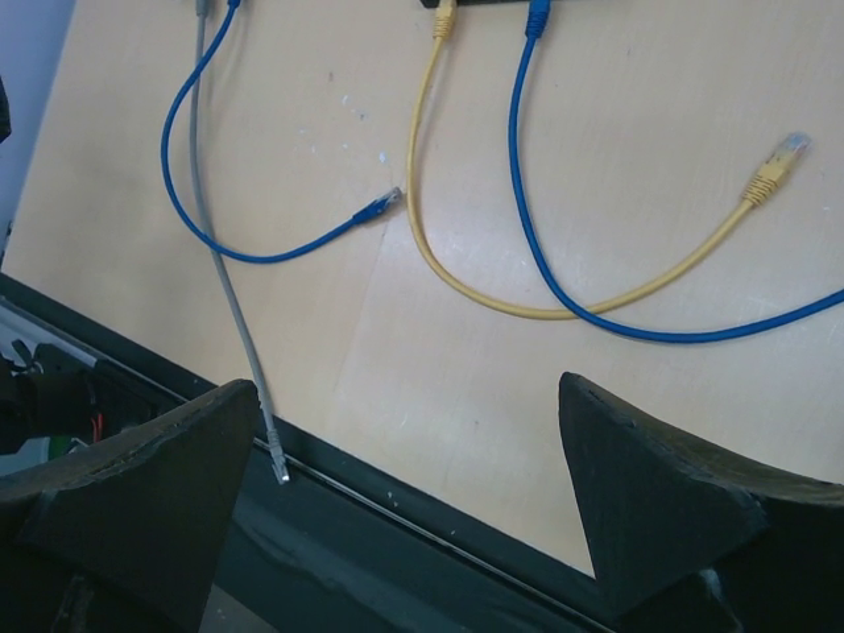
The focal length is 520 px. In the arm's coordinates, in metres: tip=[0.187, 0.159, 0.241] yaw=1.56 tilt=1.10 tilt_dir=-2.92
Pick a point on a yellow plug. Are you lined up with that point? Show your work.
Yellow plug: at (772, 174)
Where the gripper would land, going straight down: (554, 399)
Gap right in the picture ≈ 0.135 m
Gap up in the picture ≈ 0.125 m
Picture right, in the arm's axes = (cos(yaw), sin(yaw)) = (cos(1.56), sin(1.56)) = (0.011, 1.000)
Picture up, in the arm's axes = (-sin(yaw), cos(yaw)) = (-1.000, 0.011)
Move = gap right × picture right + gap up × picture up = 0.135 × (0.011, 1.000) + 0.125 × (-1.000, 0.011) = (-0.124, 0.136) m
Goal = tip + move = (0.187, 0.159) + (-0.124, 0.136) = (0.063, 0.295) m
Distance to move = √((-0.124)² + 0.136²) = 0.184 m
Lined up (within 0.02 m)? 0.184 ≥ 0.02, so no
